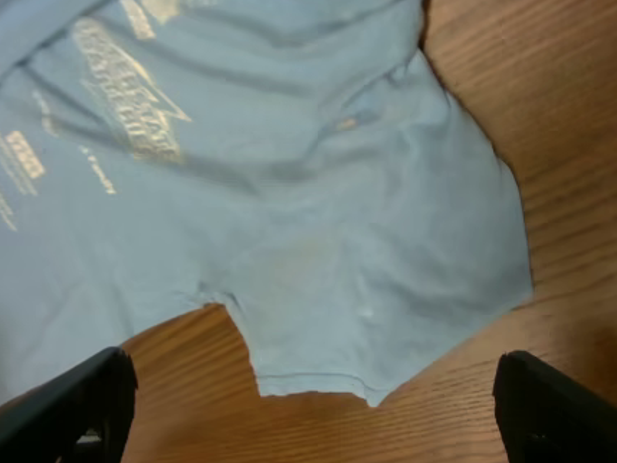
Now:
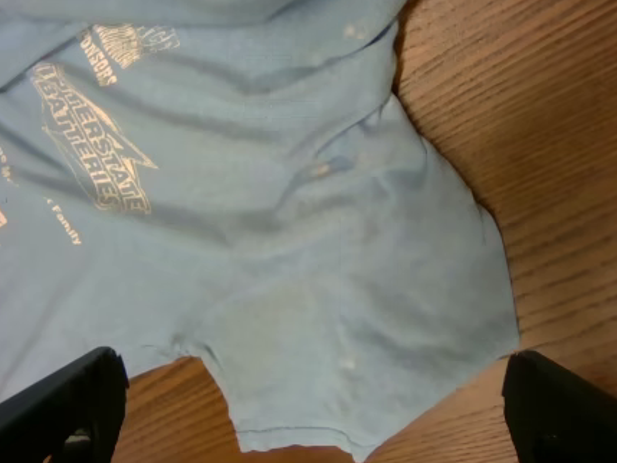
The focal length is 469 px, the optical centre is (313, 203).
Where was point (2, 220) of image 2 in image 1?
[39, 170]
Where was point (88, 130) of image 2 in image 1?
[125, 83]
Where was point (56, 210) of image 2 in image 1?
[92, 160]
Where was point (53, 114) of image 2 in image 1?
[92, 68]
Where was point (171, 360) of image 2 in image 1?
[199, 306]
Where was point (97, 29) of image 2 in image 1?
out of view
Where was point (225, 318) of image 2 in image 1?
[249, 267]
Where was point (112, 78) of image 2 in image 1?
[150, 33]
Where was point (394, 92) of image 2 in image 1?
[420, 47]
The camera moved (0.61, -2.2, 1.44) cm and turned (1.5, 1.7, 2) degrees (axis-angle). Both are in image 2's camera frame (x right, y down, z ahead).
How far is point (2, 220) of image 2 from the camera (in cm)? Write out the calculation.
In image 1: (39, 170)
Lens distortion: small
With the camera's turn undone = (39, 170) rotated by (-1.5, -1.7, -2) degrees = (20, 192)
Parallax in y = 192 − 220 = -28 px
Pixels from centre = 192 − 203 = -11 px
Depth = (focal length × move down − pixels from centre × move ahead) ÷ parallax = (469 × (-2.2) − (-11) × 1.44) ÷ (-28) = (-1031.8 − (-15.84)) ÷ (-28) = -1015.96 ÷ (-28) = 36.3 cm
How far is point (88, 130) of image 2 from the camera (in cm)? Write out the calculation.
In image 1: (125, 83)
Lens distortion: small
With the camera's turn undone = (125, 83) rotated by (-1.5, -1.7, -2) degrees = (106, 101)
Parallax in y = 101 − 130 = -29 px
Pixels from centre = 101 − 203 = -102 px
Depth = (focal length × move down − pixels from centre × move ahead) ÷ parallax = (469 × (-2.2) − (-102) × 1.44) ÷ (-29) = (-1031.8 − (-146.88)) ÷ (-29) = -884.92 ÷ (-29) = 30.5 cm
